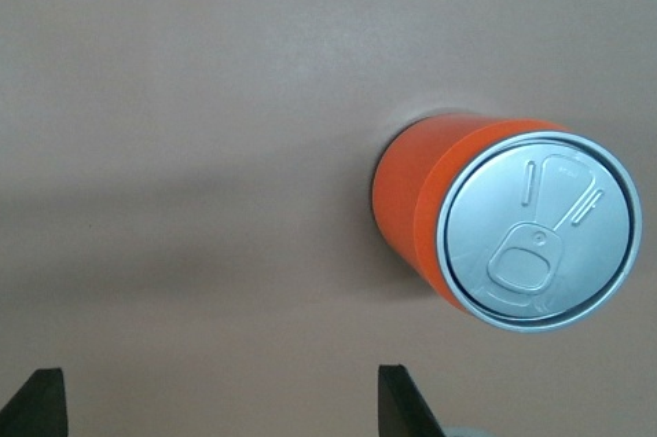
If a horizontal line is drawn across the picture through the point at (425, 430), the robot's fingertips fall above it.
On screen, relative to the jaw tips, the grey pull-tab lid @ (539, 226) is higher.
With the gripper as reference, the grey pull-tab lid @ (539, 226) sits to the right.
